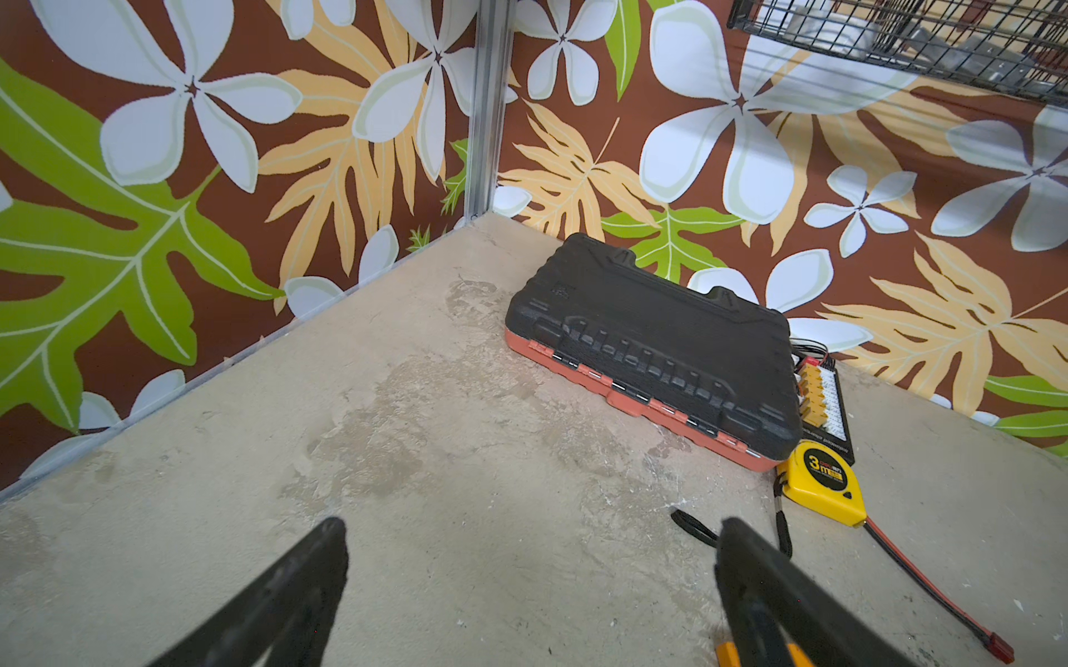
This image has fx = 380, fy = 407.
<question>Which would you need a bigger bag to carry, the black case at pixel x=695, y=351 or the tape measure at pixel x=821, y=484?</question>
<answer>The black case</answer>
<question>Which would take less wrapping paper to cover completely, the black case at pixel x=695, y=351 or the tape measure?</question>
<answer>The tape measure</answer>
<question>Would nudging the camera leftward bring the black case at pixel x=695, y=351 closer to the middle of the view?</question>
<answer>No</answer>
